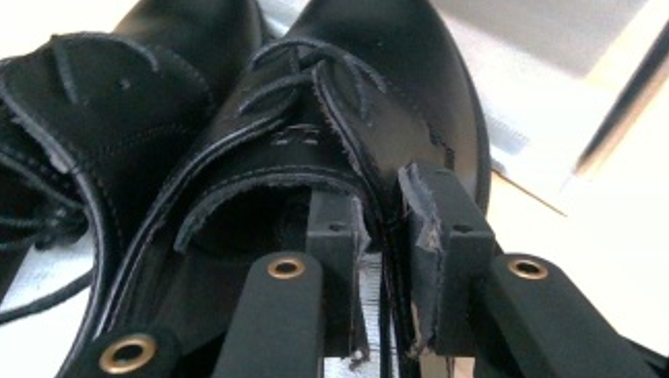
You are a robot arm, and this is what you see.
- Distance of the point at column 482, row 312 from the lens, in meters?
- 0.073 m
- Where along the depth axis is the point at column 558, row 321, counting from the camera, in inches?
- 2.4 in
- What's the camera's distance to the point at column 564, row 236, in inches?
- 7.9 in
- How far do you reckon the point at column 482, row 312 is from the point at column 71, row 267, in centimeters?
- 19.5 cm
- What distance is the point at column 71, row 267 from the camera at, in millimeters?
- 203 mm
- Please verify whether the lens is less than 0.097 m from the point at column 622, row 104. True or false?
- false
